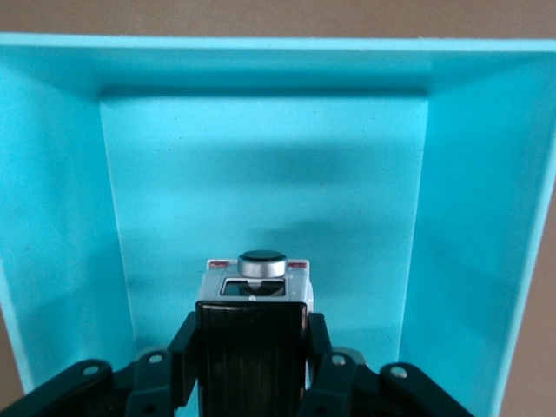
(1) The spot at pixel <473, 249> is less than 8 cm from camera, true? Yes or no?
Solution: no
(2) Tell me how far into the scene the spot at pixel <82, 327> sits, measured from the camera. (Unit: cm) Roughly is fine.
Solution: about 20 cm
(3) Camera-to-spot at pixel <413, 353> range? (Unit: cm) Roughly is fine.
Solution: about 26 cm
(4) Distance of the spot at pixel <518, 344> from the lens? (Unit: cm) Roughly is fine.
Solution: about 29 cm
